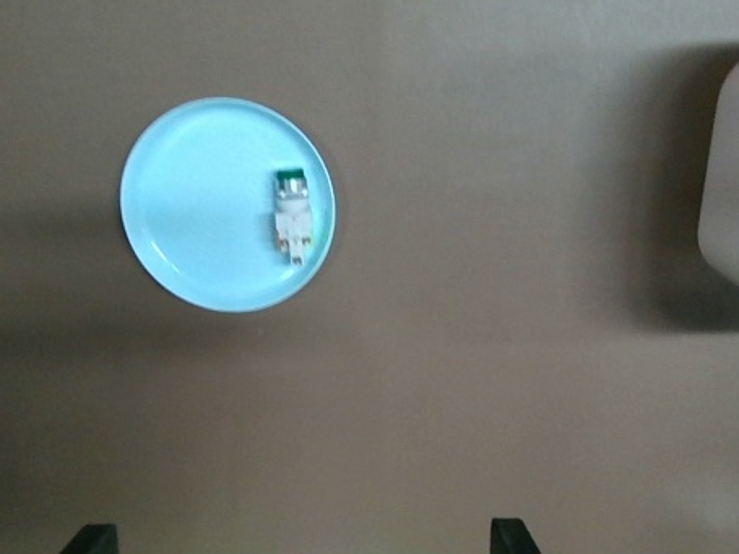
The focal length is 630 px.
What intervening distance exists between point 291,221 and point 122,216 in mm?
149

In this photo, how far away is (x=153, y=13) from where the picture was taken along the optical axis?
20.04 inches

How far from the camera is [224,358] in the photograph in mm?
597

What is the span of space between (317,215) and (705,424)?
1.445 ft

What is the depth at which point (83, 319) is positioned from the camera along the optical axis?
58.1 centimetres

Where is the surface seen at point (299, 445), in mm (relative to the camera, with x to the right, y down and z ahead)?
(-71, 170, 626)

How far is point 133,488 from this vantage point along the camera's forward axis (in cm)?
63.5

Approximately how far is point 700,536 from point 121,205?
677 mm

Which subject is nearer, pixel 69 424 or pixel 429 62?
pixel 429 62

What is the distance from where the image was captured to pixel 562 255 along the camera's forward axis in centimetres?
57.9

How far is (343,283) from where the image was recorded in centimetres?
58.0

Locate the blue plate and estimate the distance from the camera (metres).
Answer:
[197,251], 0.562 metres

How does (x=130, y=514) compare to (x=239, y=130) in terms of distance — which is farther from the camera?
(x=130, y=514)

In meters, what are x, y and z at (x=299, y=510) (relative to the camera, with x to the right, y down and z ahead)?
(-0.074, 0.245, 0.649)

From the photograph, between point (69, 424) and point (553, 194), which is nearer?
point (553, 194)

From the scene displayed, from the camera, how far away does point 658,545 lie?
0.675 m

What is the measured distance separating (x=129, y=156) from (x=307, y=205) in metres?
0.162

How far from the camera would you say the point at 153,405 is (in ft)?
1.997

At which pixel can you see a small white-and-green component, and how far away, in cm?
[291, 210], 52.7 cm
